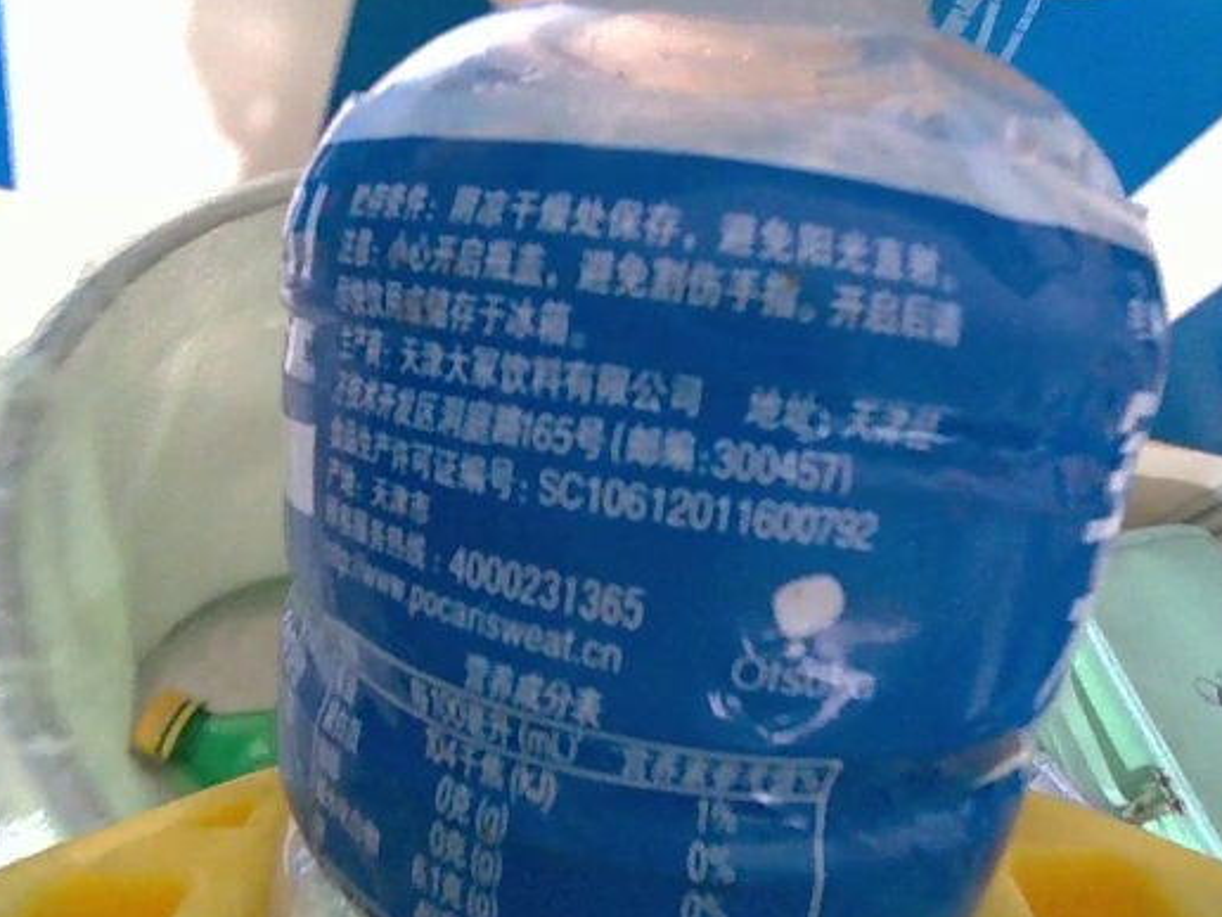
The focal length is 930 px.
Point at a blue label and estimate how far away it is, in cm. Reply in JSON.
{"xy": [706, 475], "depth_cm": 5.4}
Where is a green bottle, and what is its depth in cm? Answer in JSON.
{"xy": [211, 747], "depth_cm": 43.0}
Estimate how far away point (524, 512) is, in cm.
5.7
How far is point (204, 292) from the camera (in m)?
0.281
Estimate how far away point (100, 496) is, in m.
0.257
